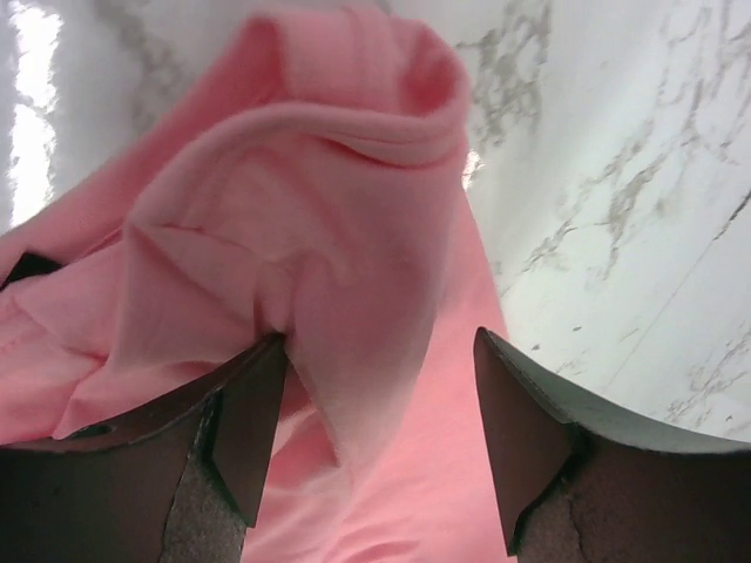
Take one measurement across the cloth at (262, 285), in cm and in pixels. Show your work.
Physical size: about 14.4 cm
Edges: (12, 285), (493, 285)
Apparent size = 493 - 12 = 481 px
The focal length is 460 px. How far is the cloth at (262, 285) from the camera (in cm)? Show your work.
Distance = focal length * physical size / apparent size = 460 * 14.4 / 481 = 13.8 cm
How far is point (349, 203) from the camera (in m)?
0.124
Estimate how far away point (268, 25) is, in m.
0.102
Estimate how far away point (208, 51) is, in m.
0.102
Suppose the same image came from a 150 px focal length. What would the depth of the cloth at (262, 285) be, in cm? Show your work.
Distance = focal length * physical size / apparent size = 150 * 14.4 / 481 = 4.5 cm
